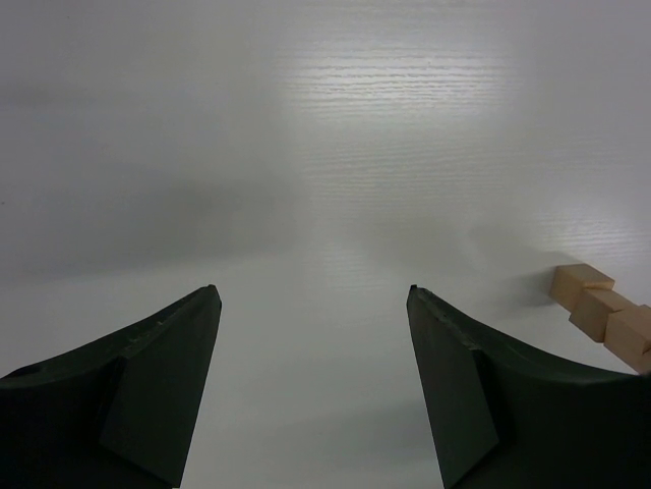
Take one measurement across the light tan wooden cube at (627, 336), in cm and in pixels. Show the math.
Physical size: about 3.7 cm
Opposite edges: (627, 309), (627, 363)
Size in pixels = 363 - 309 = 54 px
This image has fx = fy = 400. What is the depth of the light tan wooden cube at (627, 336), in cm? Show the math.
Depth = focal length * physical size / size in pixels = 400 * 3.7 / 54 = 27.4 cm
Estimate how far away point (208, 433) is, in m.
0.326
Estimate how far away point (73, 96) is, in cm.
21.0
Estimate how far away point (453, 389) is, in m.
0.097
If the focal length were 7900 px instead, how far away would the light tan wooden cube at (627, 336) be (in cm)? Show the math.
Depth = focal length * physical size / size in pixels = 7900 * 3.7 / 54 = 541.3 cm
